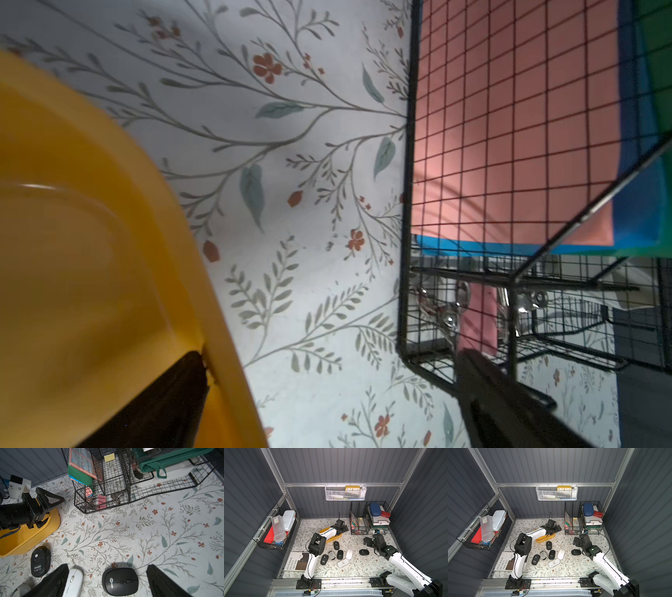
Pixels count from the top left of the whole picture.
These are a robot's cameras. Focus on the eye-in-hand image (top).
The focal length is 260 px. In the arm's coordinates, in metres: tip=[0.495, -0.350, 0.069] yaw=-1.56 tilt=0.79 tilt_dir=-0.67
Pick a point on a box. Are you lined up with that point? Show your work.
Box: pixel (57, 224)
Where the gripper would land, going straight down: (279, 329)
Gap right in the picture ≈ -0.087 m
Gap up in the picture ≈ 0.048 m
Picture right, in the arm's axes = (cos(yaw), sin(yaw)) = (cos(-1.56), sin(-1.56)) = (0.011, -1.000)
Picture up, in the arm's axes = (-sin(yaw), cos(yaw)) = (1.000, 0.011)
Move = gap right × picture right + gap up × picture up = -0.087 × (0.011, -1.000) + 0.048 × (1.000, 0.011) = (0.047, 0.088) m
Goal = tip + move = (0.495, -0.350) + (0.047, 0.088) = (0.542, -0.262) m
Distance to move = √(0.047² + 0.088²) = 0.100 m
Lined up (within 0.02 m)? 0.100 ≥ 0.02, so no
